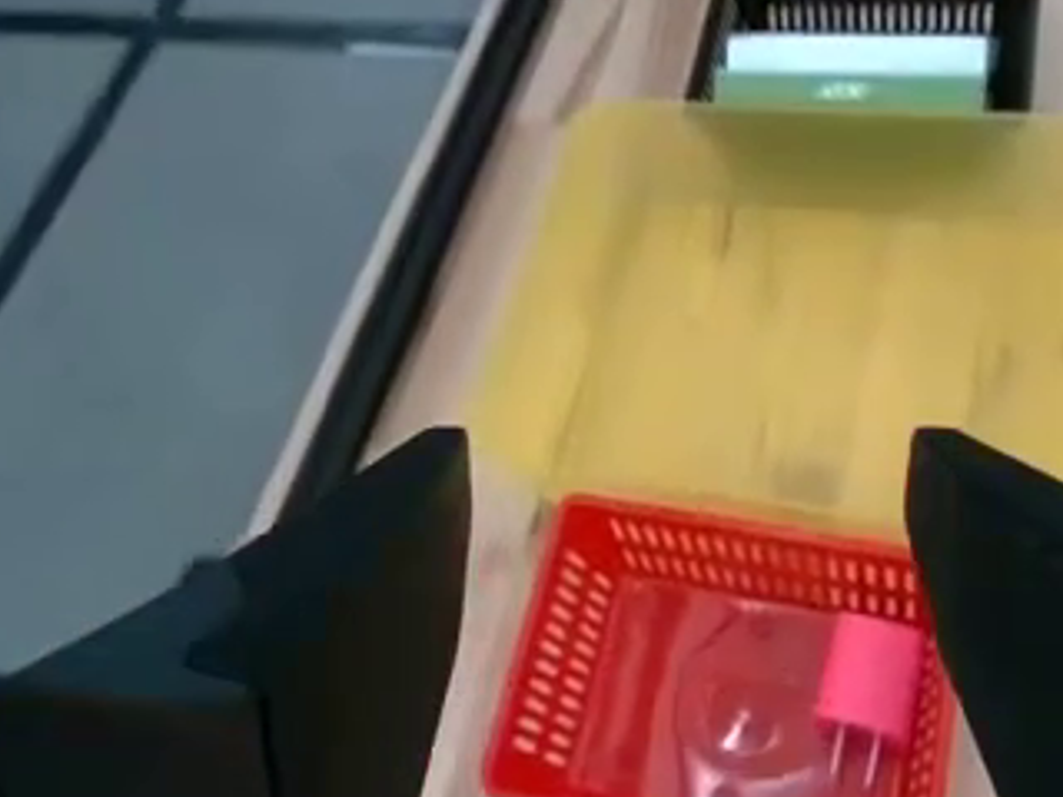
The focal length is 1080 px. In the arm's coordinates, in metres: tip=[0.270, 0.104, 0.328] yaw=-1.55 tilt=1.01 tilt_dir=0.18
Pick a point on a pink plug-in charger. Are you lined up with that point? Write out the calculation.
Pink plug-in charger: pixel (875, 649)
Spot straight below the gripper: below the picture
Offset right in the picture ≈ 0.014 m
Offset up in the picture ≈ 0.079 m
Picture right, in the arm's axes = (cos(yaw), sin(yaw)) = (cos(-1.55), sin(-1.55)) = (0.021, -1.000)
Picture up, in the arm's axes = (-sin(yaw), cos(yaw)) = (1.000, 0.021)
Move = offset right × picture right + offset up × picture up = 0.014 × (0.021, -1.000) + 0.079 × (1.000, 0.021) = (0.079, -0.012) m
New position = tip + move = (0.270, 0.104) + (0.079, -0.012) = (0.349, 0.092) m
Length of the move = √(0.079² + (-0.012)²) = 0.080 m
Lined up (within 0.02 m)? 0.080 ≥ 0.02, so no
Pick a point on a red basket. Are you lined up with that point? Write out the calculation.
Red basket: pixel (662, 745)
Spot straight below the gripper: below the picture
Offset right in the picture ≈ -0.072 m
Offset up in the picture ≈ 0.059 m
Picture right, in the arm's axes = (cos(yaw), sin(yaw)) = (cos(-1.55), sin(-1.55)) = (0.021, -1.000)
Picture up, in the arm's axes = (-sin(yaw), cos(yaw)) = (1.000, 0.021)
Move = offset right × picture right + offset up × picture up = -0.072 × (0.021, -1.000) + 0.059 × (1.000, 0.021) = (0.057, 0.073) m
New position = tip + move = (0.270, 0.104) + (0.057, 0.073) = (0.327, 0.177) m
Length of the move = √(0.057² + 0.073²) = 0.093 m
Lined up (within 0.02 m)? 0.093 ≥ 0.02, so no
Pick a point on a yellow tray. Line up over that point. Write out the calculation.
Yellow tray: pixel (825, 280)
Spot straight below the gripper: below the picture
Offset right in the picture ≈ 0.015 m
Offset up in the picture ≈ 0.261 m
Picture right, in the arm's axes = (cos(yaw), sin(yaw)) = (cos(-1.55), sin(-1.55)) = (0.021, -1.000)
Picture up, in the arm's axes = (-sin(yaw), cos(yaw)) = (1.000, 0.021)
Move = offset right × picture right + offset up × picture up = 0.015 × (0.021, -1.000) + 0.261 × (1.000, 0.021) = (0.261, -0.010) m
New position = tip + move = (0.270, 0.104) + (0.261, -0.010) = (0.531, 0.094) m
Length of the move = √(0.261² + (-0.010)²) = 0.261 m
Lined up before moving (within 0.02 m)? 0.261 ≥ 0.02, so no
